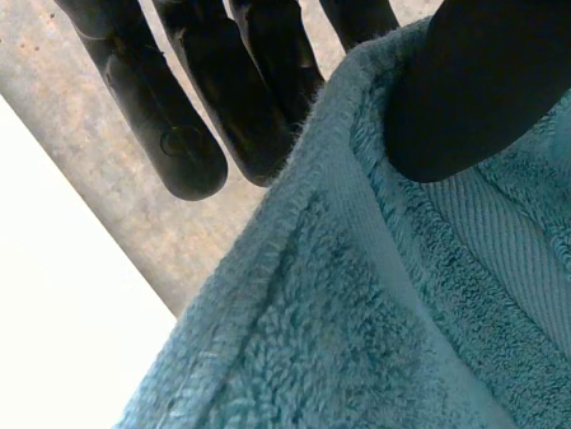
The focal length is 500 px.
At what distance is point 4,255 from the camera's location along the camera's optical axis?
0.627m

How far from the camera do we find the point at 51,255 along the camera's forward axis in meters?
0.634

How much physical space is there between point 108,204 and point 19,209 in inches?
3.93

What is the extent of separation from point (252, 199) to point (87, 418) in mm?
346

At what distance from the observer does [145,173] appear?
65.2 cm

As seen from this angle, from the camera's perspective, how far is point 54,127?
64.6cm

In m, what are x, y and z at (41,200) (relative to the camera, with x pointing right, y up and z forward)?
(-0.296, 0.018, 0.630)

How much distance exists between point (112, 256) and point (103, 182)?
9.5cm

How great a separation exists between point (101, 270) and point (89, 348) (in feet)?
0.335

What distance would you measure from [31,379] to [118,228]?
210 mm

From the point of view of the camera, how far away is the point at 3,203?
2.043ft

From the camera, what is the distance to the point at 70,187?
0.636 metres

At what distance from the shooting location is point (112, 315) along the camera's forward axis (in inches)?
25.54

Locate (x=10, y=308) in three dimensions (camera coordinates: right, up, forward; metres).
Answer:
(-0.331, -0.113, 0.634)

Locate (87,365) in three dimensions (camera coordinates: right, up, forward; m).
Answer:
(-0.246, -0.188, 0.651)

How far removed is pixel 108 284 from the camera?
63.5 centimetres

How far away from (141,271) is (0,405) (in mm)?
226

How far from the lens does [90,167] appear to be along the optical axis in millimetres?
654
